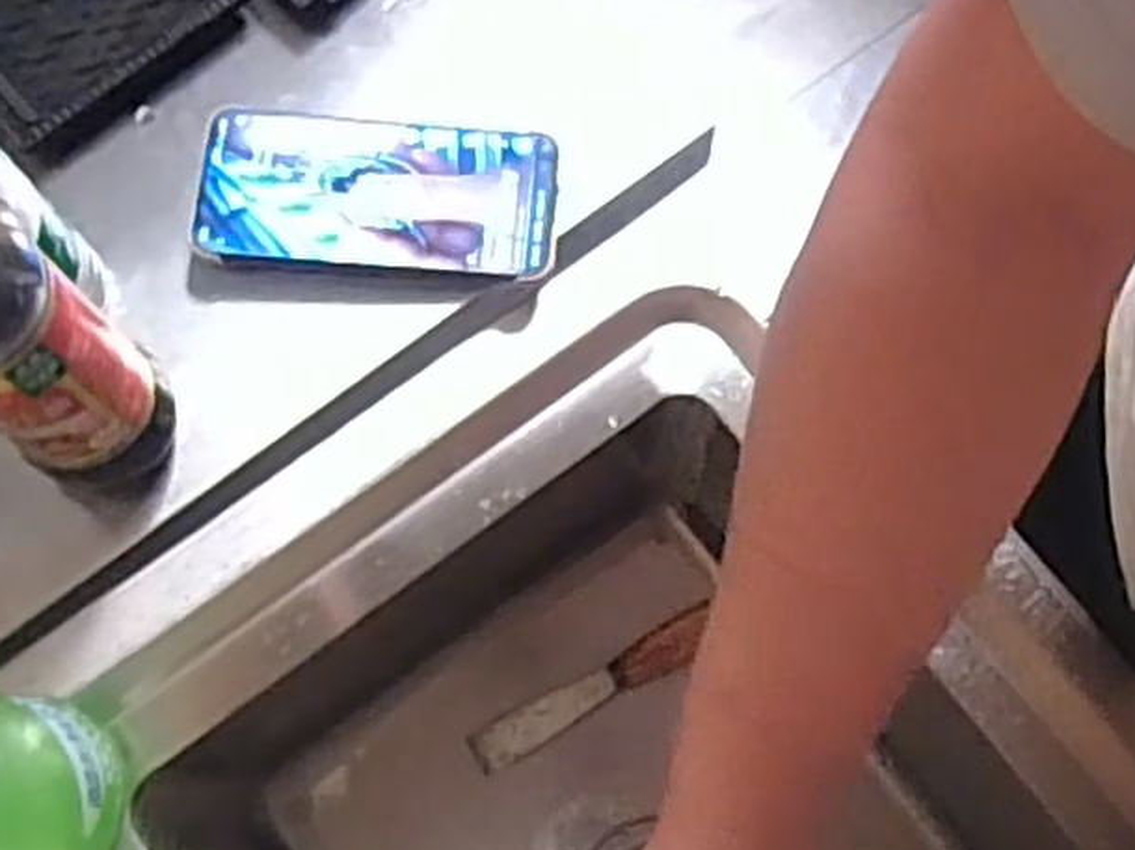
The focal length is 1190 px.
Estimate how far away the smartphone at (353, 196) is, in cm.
55.3
